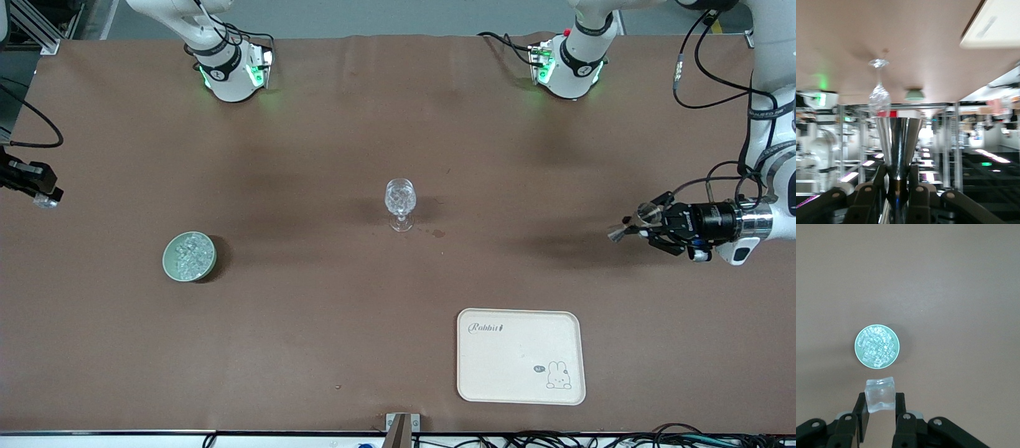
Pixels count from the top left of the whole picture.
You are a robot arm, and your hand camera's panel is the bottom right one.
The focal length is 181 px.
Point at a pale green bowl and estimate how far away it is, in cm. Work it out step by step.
Position in the image: (857, 346)
Edges: (854, 346), (899, 346)
Span in pixels = 899 - 854 = 45 px
Actual span ≈ 13.5 cm
Distance from the camera = focal length * actual span / span in pixels = 181 * 13.5 / 45 = 54.3 cm
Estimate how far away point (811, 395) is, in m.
0.604
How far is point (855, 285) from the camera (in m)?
0.573
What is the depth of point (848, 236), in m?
0.558
